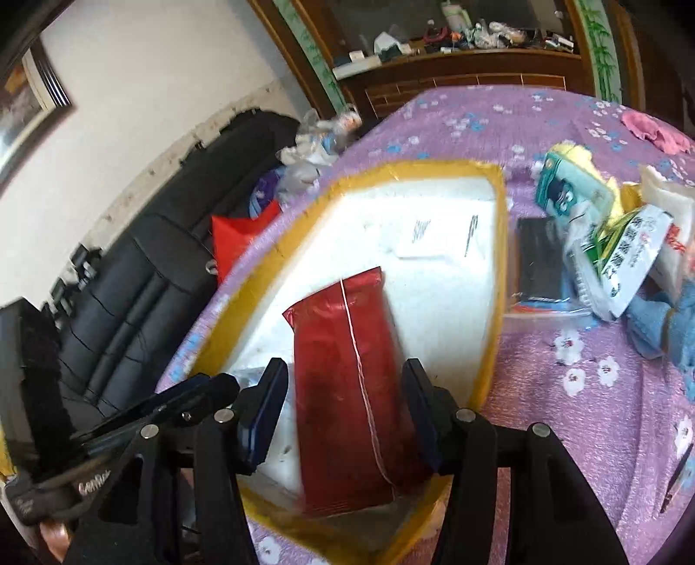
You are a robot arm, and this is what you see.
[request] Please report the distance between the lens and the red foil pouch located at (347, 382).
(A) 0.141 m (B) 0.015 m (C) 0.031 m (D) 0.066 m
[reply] (A)
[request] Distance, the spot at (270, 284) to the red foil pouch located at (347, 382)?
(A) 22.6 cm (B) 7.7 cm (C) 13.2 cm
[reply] (C)
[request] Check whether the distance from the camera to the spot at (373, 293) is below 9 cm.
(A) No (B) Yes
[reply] (A)
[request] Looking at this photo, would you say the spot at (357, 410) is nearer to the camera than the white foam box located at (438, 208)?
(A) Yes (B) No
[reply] (A)
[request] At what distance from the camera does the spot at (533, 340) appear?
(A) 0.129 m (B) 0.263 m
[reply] (A)
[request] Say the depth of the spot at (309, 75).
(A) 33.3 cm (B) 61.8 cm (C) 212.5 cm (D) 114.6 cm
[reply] (D)
